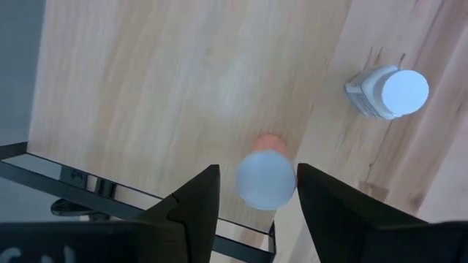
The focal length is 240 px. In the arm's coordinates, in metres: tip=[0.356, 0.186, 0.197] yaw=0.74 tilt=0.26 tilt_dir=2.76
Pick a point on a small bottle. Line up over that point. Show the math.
Small bottle: pixel (266, 179)
Spot straight below the gripper: (258, 175)
Error right in the image ≈ 0.004 m
Error up in the image ≈ 0.002 m
Image right, in the arm's axes = (cos(yaw), sin(yaw)) = (cos(0.74), sin(0.74)) = (0.738, 0.674)
Image up, in the arm's axes = (-sin(yaw), cos(yaw)) = (-0.674, 0.738)
Move = error right × image right + error up × image up = 0.004 × (0.738, 0.674) + 0.002 × (-0.674, 0.738) = (0.002, 0.004) m
New position = tip + move = (0.356, 0.186) + (0.002, 0.004) = (0.358, 0.190) m
Distance to move = √(0.002² + 0.004²) = 0.004 m
Already lined up (within 0.02 m)? 0.004 < 0.02, so yes
